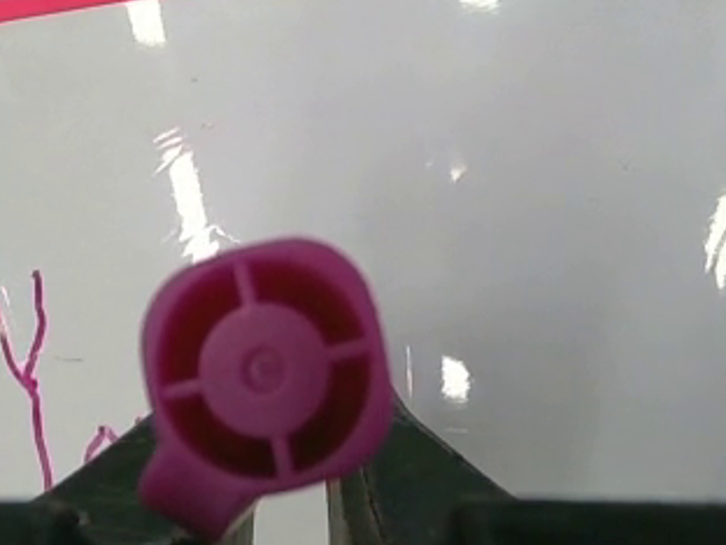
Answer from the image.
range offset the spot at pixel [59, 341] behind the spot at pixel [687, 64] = 0.054 meters.
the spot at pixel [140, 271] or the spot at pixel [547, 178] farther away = The spot at pixel [140, 271].
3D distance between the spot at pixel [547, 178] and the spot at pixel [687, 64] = 0.032 meters.
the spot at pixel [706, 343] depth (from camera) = 0.175 meters.
